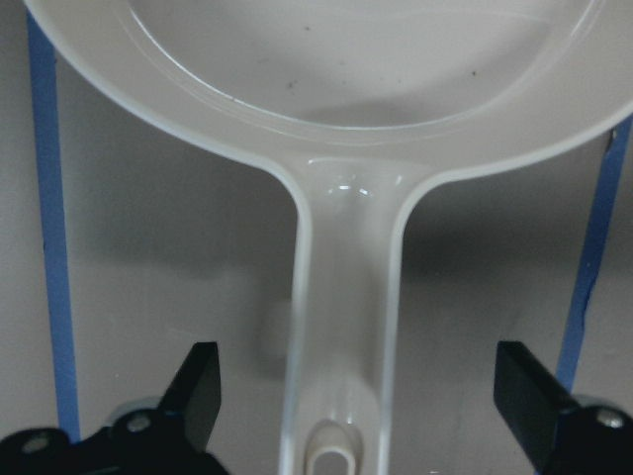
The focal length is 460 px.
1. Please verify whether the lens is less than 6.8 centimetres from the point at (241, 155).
no
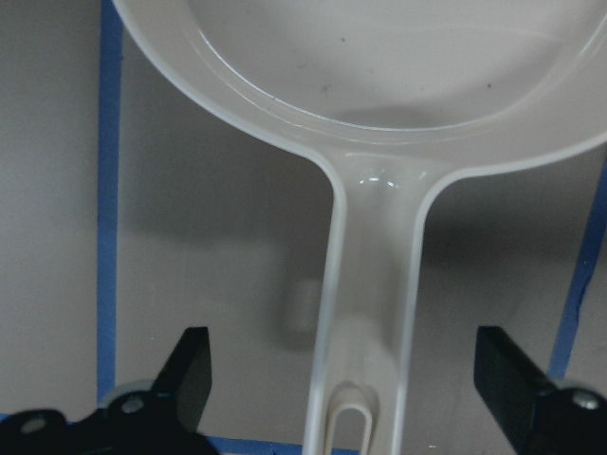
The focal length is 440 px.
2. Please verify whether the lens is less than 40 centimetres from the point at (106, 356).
yes
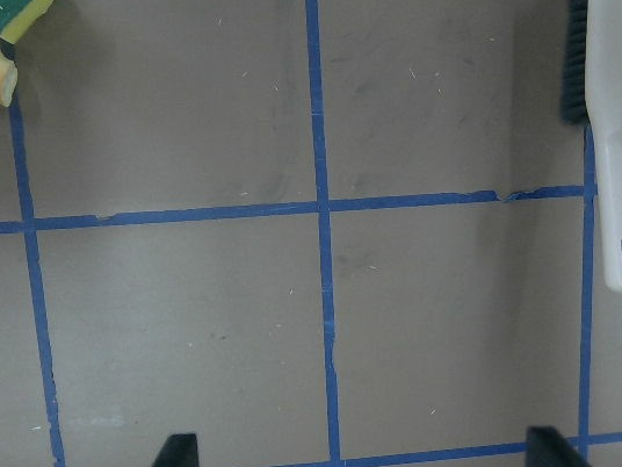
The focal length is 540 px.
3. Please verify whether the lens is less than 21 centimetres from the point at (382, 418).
no
